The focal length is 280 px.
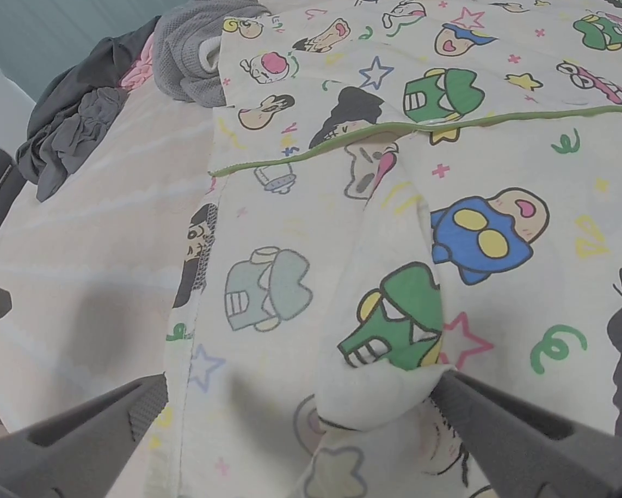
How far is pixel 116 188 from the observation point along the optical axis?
0.25 m

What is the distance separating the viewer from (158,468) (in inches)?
4.11

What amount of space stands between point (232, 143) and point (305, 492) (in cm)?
20.6

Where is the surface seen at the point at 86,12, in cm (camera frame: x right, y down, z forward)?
(-122.0, -129.6, 95.1)

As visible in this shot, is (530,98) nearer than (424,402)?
No

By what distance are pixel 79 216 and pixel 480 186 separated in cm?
37.0

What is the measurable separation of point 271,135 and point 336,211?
8.3 cm

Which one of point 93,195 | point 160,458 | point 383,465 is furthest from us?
point 93,195

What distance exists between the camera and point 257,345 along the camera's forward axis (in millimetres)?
121

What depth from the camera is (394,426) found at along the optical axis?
0.285ft

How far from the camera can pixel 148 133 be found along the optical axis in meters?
0.29

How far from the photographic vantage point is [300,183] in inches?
6.24

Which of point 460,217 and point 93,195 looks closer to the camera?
point 460,217

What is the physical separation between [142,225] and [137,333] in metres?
0.09

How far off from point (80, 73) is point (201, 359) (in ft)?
1.89

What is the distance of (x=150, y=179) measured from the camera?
23.1cm

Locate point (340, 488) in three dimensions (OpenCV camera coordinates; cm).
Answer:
(1.2, 8.4, 8.2)

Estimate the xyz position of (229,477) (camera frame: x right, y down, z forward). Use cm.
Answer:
(-3.2, 9.5, 9.5)

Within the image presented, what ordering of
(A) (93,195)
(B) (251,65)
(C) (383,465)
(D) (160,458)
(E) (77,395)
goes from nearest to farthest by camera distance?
(C) (383,465) → (D) (160,458) → (E) (77,395) → (B) (251,65) → (A) (93,195)

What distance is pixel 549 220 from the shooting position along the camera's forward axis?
100 mm

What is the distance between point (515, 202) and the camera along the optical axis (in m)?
0.11

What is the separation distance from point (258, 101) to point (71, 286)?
0.771ft
